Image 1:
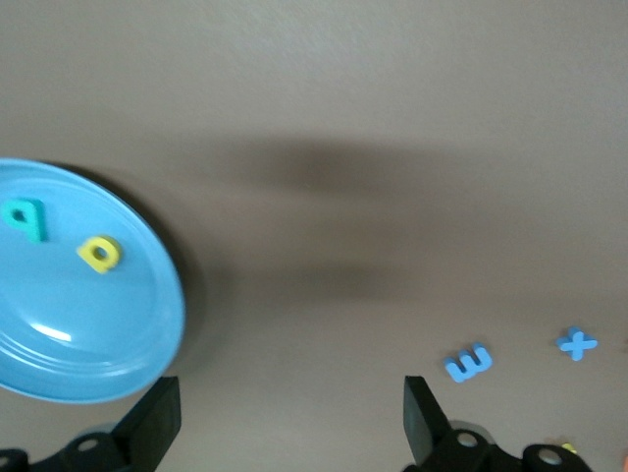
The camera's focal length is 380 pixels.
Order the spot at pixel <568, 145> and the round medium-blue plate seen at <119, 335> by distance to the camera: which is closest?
The spot at pixel <568, 145>.
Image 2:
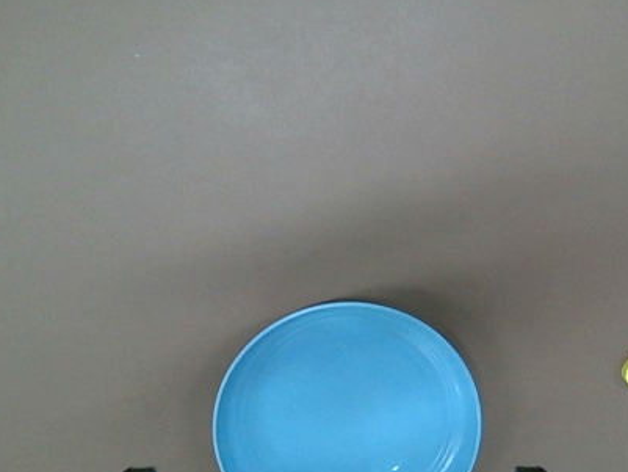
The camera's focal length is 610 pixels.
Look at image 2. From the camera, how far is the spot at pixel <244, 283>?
45.3 cm.
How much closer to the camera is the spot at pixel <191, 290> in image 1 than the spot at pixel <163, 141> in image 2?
13.8 cm.
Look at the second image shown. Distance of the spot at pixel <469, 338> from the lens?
45.4 cm.
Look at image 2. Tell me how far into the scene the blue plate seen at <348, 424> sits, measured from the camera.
46.3 cm.
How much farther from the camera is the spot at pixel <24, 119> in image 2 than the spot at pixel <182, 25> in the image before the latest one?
20.7 cm.
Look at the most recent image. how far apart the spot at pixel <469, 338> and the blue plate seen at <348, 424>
11.4 cm.
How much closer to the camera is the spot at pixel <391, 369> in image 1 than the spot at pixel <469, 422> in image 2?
11.0 cm.
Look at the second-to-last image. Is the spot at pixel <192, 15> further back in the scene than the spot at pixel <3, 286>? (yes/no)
No.
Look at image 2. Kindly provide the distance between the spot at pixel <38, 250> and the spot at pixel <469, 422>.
33.7 cm.
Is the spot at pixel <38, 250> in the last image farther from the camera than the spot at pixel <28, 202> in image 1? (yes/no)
Yes.
